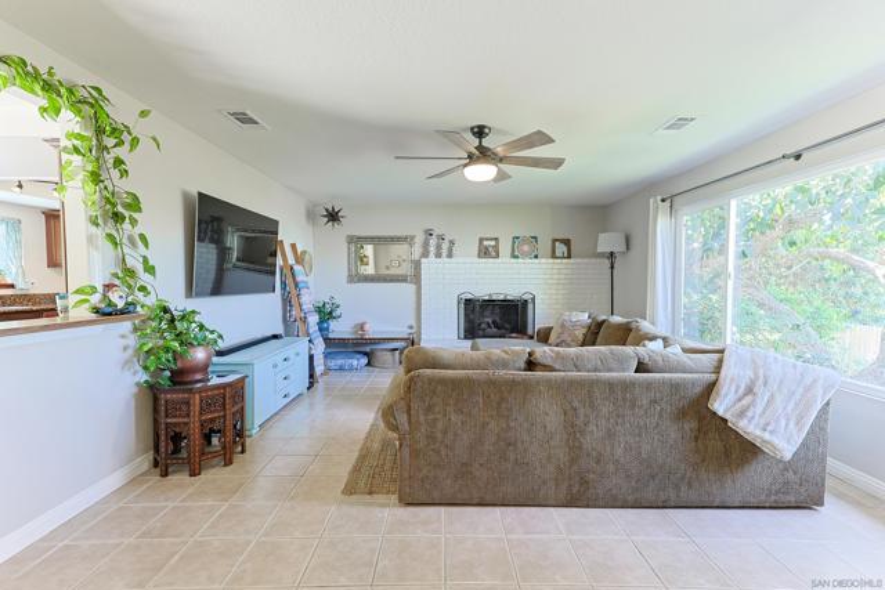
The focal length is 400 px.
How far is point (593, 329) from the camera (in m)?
4.43
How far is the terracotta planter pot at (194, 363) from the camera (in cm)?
252.1
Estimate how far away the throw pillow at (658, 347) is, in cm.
276.0
